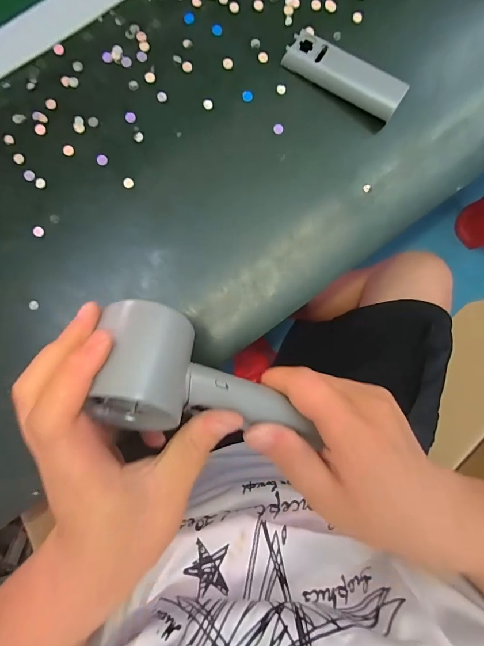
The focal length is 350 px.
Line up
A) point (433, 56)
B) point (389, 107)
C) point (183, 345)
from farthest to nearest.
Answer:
point (433, 56), point (389, 107), point (183, 345)

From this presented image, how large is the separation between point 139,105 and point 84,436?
0.270m

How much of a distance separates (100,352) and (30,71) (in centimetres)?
28.3

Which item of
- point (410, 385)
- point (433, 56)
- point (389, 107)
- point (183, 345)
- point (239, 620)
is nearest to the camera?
point (183, 345)

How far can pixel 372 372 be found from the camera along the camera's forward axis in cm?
50.2

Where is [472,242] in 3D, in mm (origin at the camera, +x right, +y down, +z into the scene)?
(740, -258, 1124)

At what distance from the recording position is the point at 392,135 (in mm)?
298

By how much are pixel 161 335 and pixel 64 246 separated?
15.8 cm

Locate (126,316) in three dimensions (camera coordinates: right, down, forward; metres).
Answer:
(-0.061, -0.004, 0.188)

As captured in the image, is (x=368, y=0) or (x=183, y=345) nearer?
(x=183, y=345)

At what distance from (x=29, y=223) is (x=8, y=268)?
0.040 meters

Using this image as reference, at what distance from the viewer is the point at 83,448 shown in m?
0.155

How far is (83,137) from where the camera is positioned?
28.9cm

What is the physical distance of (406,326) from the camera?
49.7 centimetres

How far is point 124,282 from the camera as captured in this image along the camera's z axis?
0.940 feet

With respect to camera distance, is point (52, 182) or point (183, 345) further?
point (52, 182)

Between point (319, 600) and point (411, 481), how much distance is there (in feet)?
0.421

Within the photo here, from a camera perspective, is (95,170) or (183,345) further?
(95,170)

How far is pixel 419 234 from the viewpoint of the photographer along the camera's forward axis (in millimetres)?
1220

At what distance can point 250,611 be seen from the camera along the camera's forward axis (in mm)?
231

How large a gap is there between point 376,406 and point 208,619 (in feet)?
0.560

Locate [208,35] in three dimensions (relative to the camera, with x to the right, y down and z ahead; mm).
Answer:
(-29, -248, 295)

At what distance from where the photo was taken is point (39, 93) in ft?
0.944
